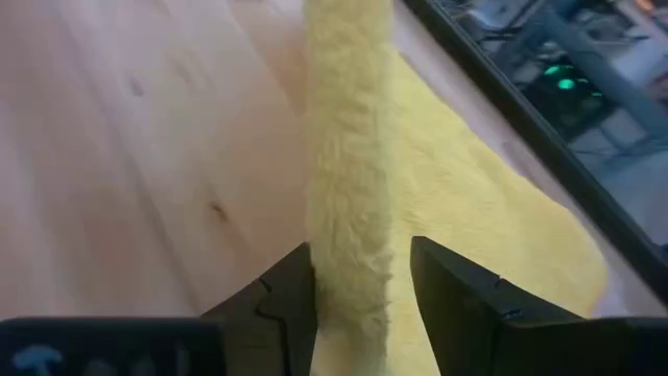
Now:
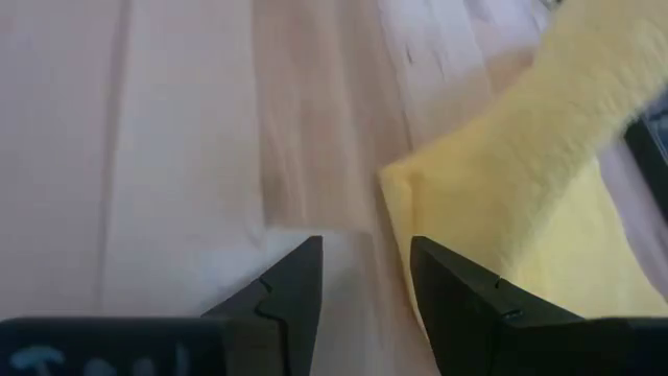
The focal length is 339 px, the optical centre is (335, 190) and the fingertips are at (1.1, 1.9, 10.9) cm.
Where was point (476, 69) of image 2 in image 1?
[244, 59]
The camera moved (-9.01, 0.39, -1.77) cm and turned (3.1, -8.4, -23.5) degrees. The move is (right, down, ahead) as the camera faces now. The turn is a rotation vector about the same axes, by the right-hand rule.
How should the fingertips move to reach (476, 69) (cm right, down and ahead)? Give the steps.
In image 1: (244, 59)
Lens distortion: small
Without the rotation = (244, 59) rotated by (-3.1, 8.4, 23.5) degrees = (349, 67)
Parallax in x = 349 - 476 = -127 px
Pixels from centre = 349 - 335 = 14 px
Depth = (focal length * move right - pixels from centre * move ahead) / parallax = (339 * (-9.01) - 14 * (-1.77)) / (-127) = (-3054.39 - (-24.78)) / (-127) = -3029.61 / (-127) = 23.9 cm
Right of the camera = (x - centre x) * depth / focal length = (476 - 335) * 23.9 / 339 = 9.9 cm
Down from the camera = (y - centre y) * depth / focal length = (69 - 190) * 23.9 / 339 = -8.5 cm
From the fingertips = (right, down, depth) - fingertips = (9.9, -8.5, 23.9) - (1.1, 1.9, 10.9) = (8.8, -10.4, 13.0) cm
Between the fingers? no
